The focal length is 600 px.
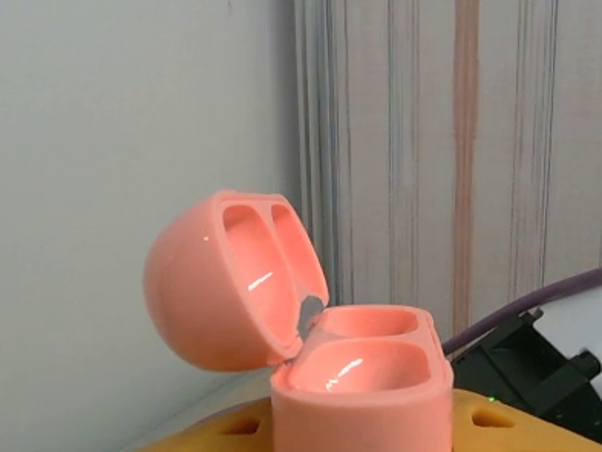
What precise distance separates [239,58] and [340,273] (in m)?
0.382

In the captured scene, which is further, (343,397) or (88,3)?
(88,3)

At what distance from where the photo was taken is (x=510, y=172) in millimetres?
796

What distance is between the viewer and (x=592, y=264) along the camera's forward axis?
2.473 feet

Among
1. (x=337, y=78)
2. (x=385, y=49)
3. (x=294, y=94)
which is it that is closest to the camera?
(x=385, y=49)

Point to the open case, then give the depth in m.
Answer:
[363, 440], 0.060 m

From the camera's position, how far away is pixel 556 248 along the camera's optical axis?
77.8 centimetres

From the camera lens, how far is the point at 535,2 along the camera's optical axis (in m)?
0.728

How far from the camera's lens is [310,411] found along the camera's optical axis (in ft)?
0.202

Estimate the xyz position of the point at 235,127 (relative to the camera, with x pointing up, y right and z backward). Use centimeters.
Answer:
(14.9, -9.8, -91.7)

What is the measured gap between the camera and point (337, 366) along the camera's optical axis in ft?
0.233

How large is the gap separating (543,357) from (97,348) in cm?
64.9

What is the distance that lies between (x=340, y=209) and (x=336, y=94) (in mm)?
185

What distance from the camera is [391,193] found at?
0.917 meters

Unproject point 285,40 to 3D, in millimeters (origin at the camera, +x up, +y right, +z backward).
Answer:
(304, -24, -975)

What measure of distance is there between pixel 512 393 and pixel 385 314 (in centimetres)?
18.4

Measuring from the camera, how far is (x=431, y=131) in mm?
854

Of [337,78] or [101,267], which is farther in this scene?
[337,78]
